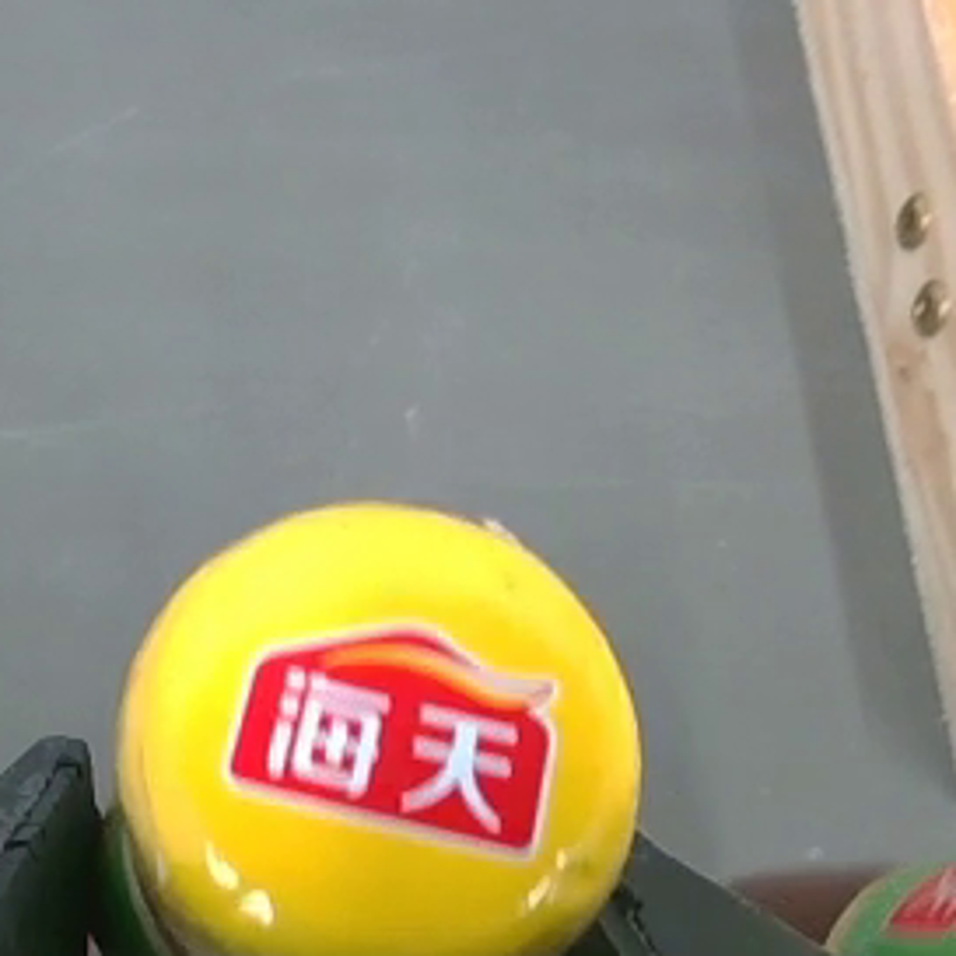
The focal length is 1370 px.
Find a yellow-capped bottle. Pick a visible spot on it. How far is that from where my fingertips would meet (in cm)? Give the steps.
Where the fingertips would meet: pixel (296, 774), depth: about 14.9 cm
Yellow-capped bottle: pixel (383, 744), depth: about 8.1 cm
Ahead = object depth - fingertip depth = 8.1 - 14.9 = -6.8 cm
Right of the fingertips: about 0.5 cm
Down from the fingertips: about -1.1 cm
Total distance = sqrt(ahead^2 + right^2 + down^2) = sqrt((-6.8)^2 + 0.5^2 + (-1.1)^2) = 6.9 cm
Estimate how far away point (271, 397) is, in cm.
30.8
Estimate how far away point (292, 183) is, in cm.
32.9
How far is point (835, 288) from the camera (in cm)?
33.8
